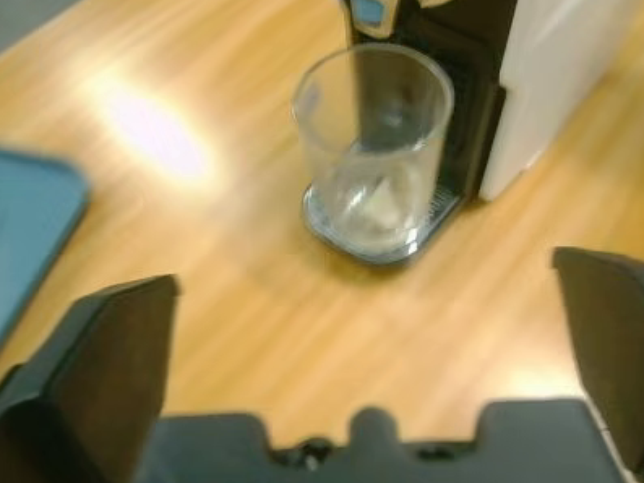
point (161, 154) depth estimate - 380 mm
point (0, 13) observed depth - 1872 mm
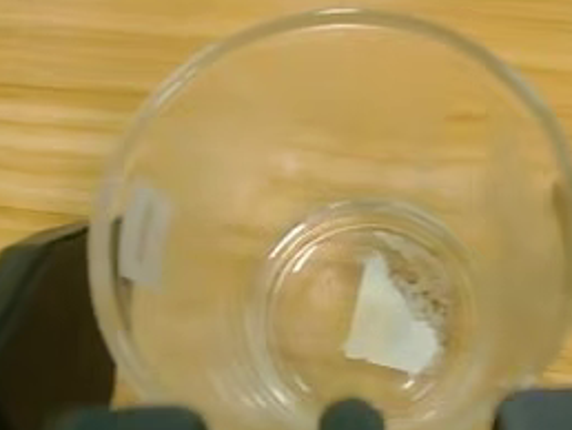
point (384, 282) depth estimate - 162 mm
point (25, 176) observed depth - 209 mm
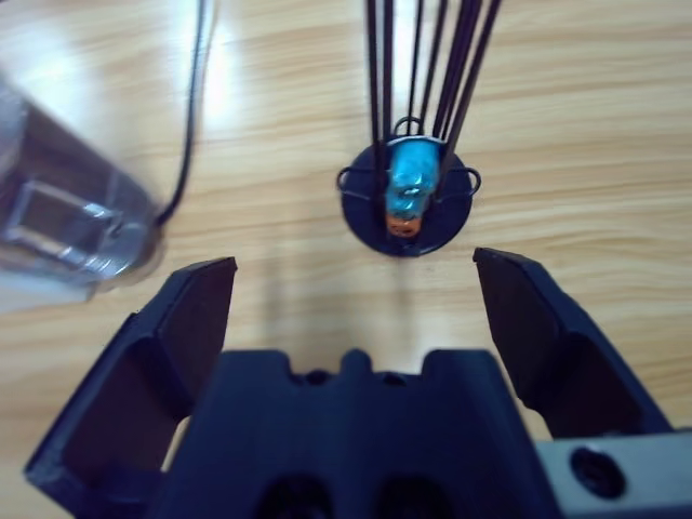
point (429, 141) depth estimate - 173 mm
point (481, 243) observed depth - 266 mm
